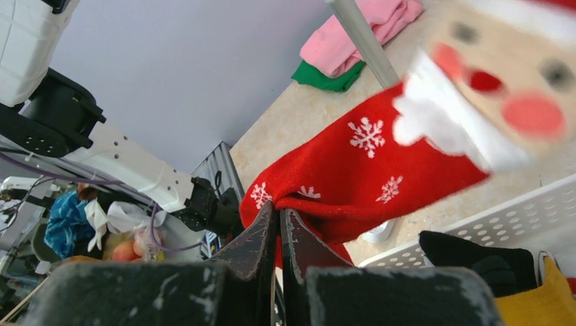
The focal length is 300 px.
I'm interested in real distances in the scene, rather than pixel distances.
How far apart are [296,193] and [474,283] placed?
100 millimetres

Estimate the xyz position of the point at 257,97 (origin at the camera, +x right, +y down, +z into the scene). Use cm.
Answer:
(-8.8, -18.6, 83.9)

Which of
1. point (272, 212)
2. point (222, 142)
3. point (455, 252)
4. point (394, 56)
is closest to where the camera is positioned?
point (272, 212)

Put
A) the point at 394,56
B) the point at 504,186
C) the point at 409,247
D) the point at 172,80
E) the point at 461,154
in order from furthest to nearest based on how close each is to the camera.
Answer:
the point at 172,80 → the point at 394,56 → the point at 504,186 → the point at 409,247 → the point at 461,154

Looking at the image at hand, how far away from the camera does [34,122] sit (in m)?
0.352

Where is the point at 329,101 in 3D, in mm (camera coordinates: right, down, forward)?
(91, -134, 643)

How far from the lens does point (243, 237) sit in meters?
0.095

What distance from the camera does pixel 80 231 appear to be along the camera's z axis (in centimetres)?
89.6

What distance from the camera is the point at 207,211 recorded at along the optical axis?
56.3 cm

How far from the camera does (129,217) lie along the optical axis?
78.7 centimetres

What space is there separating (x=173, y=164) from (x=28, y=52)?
602mm

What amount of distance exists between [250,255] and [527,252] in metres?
0.293

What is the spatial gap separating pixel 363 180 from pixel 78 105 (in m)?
0.412

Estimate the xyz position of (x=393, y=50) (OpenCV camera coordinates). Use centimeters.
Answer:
(21.1, -22.6, 58.7)

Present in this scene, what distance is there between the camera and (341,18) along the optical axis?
0.306 m

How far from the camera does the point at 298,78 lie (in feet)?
2.461

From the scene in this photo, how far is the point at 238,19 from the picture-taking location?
0.710 meters

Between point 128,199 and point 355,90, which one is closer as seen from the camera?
point 355,90

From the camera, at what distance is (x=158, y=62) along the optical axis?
2.320ft

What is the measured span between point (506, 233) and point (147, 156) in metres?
0.500

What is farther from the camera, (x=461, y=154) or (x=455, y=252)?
(x=455, y=252)

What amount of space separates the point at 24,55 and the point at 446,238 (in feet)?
1.464
